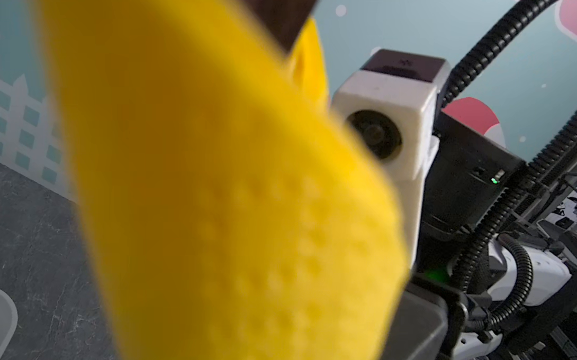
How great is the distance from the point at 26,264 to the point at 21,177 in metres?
0.207

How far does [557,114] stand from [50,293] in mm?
825

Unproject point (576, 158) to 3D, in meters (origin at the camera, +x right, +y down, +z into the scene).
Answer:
(0.447, -0.030, 0.639)

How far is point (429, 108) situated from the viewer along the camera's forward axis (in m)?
0.128

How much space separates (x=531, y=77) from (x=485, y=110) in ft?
0.238

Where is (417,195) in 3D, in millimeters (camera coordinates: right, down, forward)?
(49, 6, 148)

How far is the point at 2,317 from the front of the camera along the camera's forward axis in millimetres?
362

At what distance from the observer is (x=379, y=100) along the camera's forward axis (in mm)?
125

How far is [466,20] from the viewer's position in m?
0.579

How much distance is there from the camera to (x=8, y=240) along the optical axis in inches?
19.38

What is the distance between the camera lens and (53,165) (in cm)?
66.2

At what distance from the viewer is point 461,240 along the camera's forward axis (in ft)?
0.725

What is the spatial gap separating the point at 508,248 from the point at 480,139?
203mm

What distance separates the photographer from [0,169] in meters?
0.590

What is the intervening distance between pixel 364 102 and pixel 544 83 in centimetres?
62.0

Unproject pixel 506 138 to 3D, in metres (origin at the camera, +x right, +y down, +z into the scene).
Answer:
(0.351, -0.062, 0.648)

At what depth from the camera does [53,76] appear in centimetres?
4.6

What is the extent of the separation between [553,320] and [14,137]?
90.6 cm
